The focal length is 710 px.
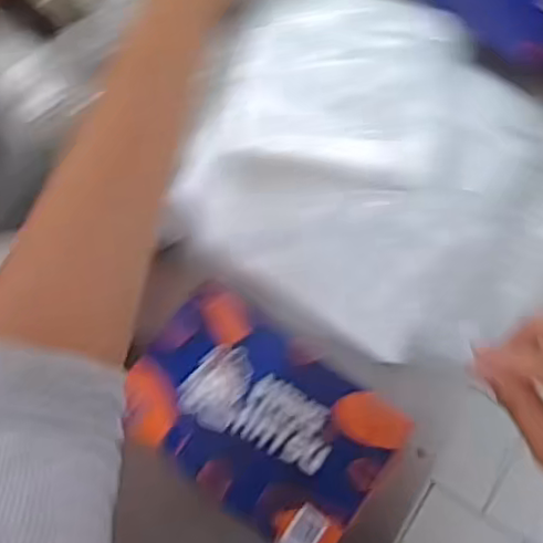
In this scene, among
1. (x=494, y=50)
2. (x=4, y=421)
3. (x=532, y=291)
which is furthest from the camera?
(x=494, y=50)

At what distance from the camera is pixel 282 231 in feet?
2.12

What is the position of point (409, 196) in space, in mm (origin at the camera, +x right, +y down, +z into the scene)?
(123, -67, 619)

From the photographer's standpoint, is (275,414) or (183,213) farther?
(183,213)

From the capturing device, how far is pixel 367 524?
23.97 inches

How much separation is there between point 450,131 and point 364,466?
0.34 metres

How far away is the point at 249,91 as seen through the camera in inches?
26.81

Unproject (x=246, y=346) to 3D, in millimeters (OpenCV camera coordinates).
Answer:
(-16, 50, 490)

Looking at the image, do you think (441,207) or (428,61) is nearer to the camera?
(441,207)

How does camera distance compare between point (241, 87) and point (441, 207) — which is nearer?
point (441, 207)

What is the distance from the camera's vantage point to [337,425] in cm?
47.2

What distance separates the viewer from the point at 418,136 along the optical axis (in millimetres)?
664

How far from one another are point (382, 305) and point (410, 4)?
0.32m

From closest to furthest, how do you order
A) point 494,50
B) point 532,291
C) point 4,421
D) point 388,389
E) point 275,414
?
point 4,421, point 275,414, point 532,291, point 388,389, point 494,50

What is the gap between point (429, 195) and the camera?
61.1 centimetres

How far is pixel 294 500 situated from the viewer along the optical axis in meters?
0.47

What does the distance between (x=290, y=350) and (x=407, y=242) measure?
0.19 m

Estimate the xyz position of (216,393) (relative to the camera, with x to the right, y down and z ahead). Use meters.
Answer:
(-0.036, 0.080, 0.485)

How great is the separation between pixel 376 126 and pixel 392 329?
0.20 m

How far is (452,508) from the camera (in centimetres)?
137.8

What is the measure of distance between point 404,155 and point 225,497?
35.0cm

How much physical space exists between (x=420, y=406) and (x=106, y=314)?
0.35m

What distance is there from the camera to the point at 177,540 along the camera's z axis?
661 millimetres
